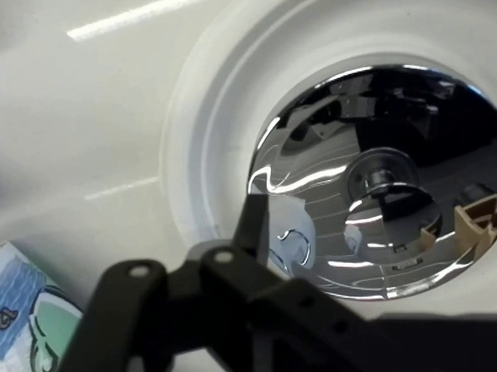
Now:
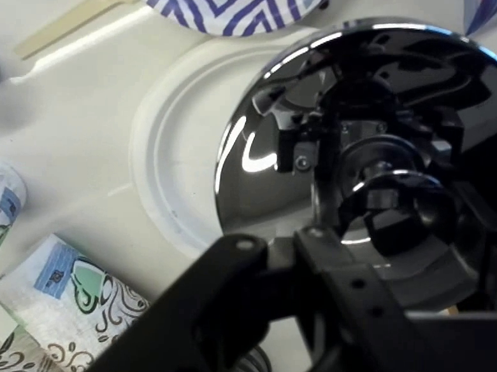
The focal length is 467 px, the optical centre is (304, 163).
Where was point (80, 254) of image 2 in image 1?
[50, 282]
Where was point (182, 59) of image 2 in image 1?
out of view
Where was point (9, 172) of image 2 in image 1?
out of view
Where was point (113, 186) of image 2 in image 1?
[123, 177]
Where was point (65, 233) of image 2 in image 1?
[31, 243]
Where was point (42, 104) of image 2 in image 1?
[27, 17]
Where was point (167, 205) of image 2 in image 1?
[209, 217]
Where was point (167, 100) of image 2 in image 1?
[253, 33]
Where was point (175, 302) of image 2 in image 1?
on the gripper
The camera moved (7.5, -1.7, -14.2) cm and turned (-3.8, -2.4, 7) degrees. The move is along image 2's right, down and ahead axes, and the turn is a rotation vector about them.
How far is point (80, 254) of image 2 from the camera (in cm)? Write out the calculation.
Same point in image 1: (50, 282)
Lens distortion: small
Corrected for the turn = (50, 282) rotated by (3.8, 2.4, -7) degrees = (92, 275)
Shift in y = 275 - 254 = 21 px
Pixels from centre = 275 - 163 = 112 px
Depth = (focal length * move down - pixels from centre * move ahead) / shift = (467 * (-1.7) - 112 * (-14.2)) / 21 = (-793.9 - (-1590.4)) / 21 = 796.5 / 21 = 37.9 cm
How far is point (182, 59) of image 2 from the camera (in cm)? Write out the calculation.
Same point in image 1: out of view, so can't triangulate
Depth by eye ~ 30.8 cm
